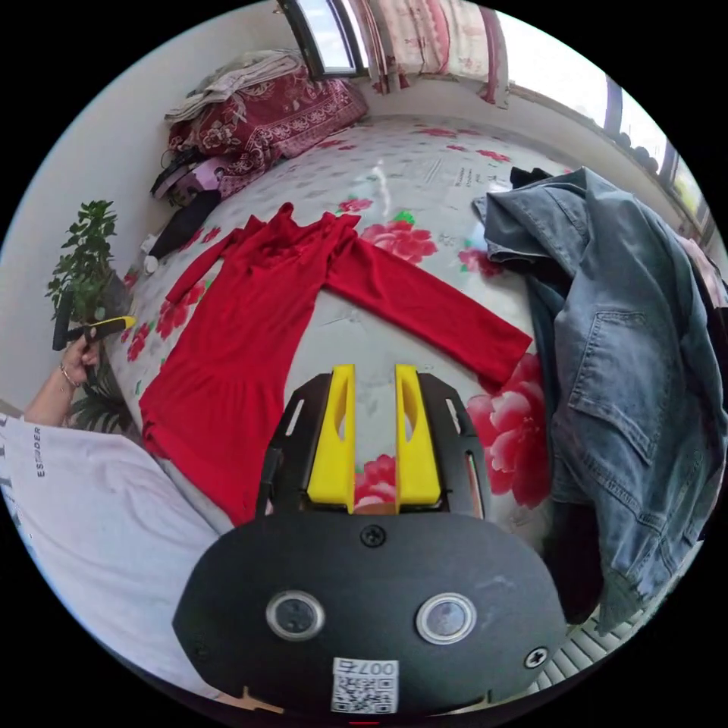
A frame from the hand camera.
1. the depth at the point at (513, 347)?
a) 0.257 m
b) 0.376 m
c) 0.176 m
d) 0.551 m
a
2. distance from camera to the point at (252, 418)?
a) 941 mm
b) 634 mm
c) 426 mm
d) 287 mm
d
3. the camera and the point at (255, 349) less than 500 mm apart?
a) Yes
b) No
a
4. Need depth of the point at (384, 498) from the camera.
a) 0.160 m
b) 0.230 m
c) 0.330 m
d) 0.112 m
b
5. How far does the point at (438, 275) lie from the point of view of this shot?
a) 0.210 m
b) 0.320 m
b
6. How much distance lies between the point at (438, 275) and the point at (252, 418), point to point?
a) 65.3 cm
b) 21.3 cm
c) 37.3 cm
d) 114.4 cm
c
